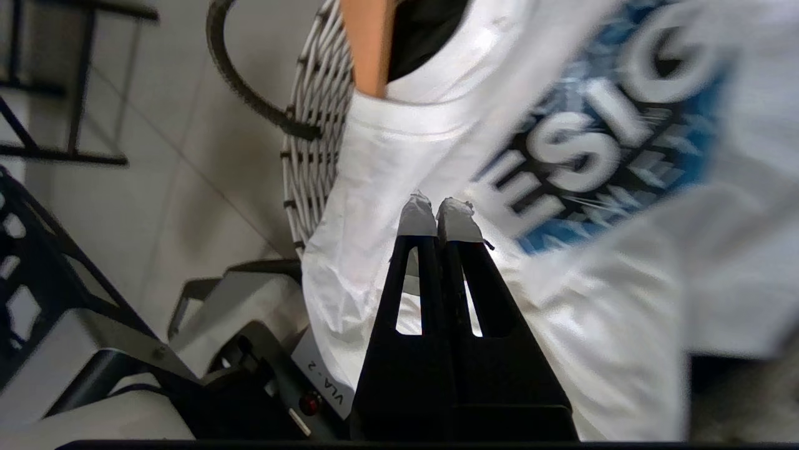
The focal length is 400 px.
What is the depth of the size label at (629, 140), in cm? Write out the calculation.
Physical size ≈ 8.0 cm
Edge pixels: (558, 81), (685, 187)
Apparent size = √((685 - 558)² + (187 - 81)²) = 165 px
Depth = focal length × physical size / apparent size = 400 × 8.0 / 165 = 19.4 cm
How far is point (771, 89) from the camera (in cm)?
16.3
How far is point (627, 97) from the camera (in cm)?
19.0
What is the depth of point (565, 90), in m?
0.21
